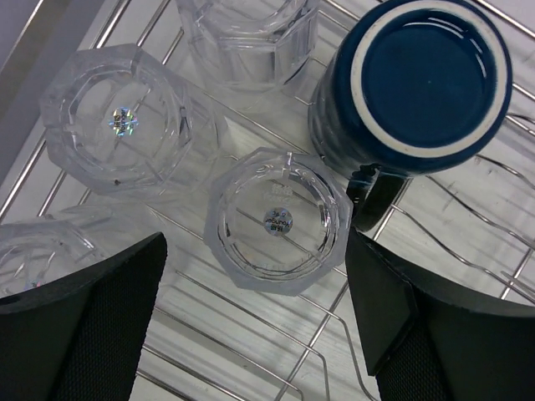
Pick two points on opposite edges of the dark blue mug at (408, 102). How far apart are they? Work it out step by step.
Physical span ≈ 7.6 cm
Opposite edges: (354, 27), (453, 165)
Span in pixels = √((453 − 354)² + (165 − 27)²) = 170 px
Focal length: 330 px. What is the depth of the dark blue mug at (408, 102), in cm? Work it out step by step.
Distance from the camera = focal length × physical span / span in pixels = 330 × 7.6 / 170 = 14.8 cm
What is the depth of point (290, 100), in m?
0.25
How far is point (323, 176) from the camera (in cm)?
14.3
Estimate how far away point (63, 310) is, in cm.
8.0
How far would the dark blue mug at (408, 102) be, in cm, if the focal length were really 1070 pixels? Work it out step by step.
Distance from the camera = focal length × physical span / span in pixels = 1070 × 7.6 / 170 = 47.8 cm
